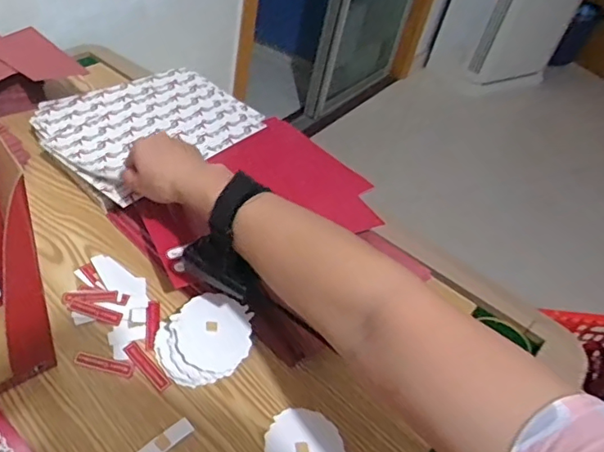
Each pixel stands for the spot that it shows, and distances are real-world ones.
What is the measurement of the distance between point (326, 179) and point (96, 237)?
0.944ft

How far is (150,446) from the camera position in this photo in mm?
438

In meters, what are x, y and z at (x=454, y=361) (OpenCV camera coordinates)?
(0.079, 0.074, 0.317)

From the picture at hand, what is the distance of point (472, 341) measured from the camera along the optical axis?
0.327 metres

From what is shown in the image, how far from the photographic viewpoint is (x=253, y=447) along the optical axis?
1.512ft

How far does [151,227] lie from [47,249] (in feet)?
0.415

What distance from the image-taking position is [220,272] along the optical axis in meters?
0.465

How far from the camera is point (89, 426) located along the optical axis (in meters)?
0.439

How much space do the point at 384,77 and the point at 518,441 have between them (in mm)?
2393

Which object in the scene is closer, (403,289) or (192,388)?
(403,289)

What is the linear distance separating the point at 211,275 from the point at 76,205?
0.258 meters

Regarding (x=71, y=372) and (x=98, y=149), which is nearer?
(x=71, y=372)

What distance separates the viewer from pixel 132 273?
56.2cm

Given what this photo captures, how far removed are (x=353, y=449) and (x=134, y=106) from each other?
19.90 inches

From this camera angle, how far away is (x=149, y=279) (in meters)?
0.561

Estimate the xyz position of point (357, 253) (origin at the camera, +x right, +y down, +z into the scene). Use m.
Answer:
(0.034, 0.018, 0.376)

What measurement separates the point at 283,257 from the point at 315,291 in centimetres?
3.6

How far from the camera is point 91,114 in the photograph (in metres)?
0.679

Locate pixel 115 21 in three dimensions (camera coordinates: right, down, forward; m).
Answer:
(-0.371, -0.408, 0.985)

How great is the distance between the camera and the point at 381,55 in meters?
2.431

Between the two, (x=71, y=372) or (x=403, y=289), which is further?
(x=71, y=372)

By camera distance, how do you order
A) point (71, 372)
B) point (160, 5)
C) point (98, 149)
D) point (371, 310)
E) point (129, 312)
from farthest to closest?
1. point (160, 5)
2. point (98, 149)
3. point (129, 312)
4. point (71, 372)
5. point (371, 310)

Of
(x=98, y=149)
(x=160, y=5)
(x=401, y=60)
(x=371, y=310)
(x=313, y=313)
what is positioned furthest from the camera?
(x=401, y=60)
